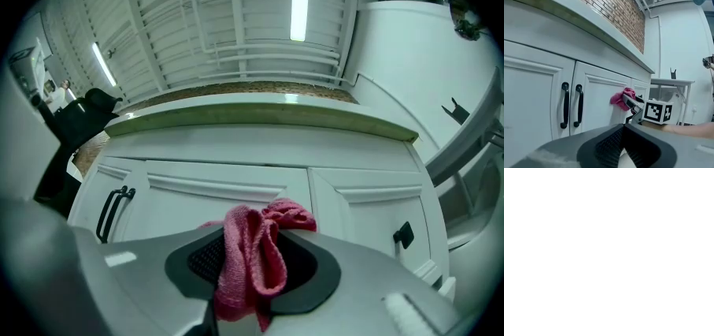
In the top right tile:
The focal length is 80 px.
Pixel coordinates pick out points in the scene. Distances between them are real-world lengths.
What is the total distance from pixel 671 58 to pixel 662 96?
2.362ft

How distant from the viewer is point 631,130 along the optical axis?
0.084 meters

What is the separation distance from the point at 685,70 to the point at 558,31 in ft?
5.388

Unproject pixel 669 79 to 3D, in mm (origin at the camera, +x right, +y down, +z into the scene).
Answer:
(652, -48, 749)

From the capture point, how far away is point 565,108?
0.189 meters

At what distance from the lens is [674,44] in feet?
3.780

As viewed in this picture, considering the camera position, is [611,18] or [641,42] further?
[641,42]

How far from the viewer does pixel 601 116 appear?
0.302 meters

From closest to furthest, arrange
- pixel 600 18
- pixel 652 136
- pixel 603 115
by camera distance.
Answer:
pixel 652 136
pixel 600 18
pixel 603 115

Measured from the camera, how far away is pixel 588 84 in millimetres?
253

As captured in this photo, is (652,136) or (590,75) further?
(590,75)

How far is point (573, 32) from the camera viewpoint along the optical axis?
7.69 inches

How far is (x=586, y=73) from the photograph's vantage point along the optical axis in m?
0.242

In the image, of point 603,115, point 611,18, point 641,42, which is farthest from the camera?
point 641,42

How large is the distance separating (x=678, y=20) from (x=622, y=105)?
83.44 inches

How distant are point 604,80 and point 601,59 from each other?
76 millimetres

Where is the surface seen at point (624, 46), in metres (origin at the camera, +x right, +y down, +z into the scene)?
(0.055, -0.144, 0.291)

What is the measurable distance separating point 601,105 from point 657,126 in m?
0.208

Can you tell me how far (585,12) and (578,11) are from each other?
0.064ft

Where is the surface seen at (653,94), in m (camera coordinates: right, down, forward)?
(0.789, 0.196, 1.325)

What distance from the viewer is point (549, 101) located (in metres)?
0.181

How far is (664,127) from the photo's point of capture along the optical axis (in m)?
0.210

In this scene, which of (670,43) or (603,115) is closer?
(603,115)
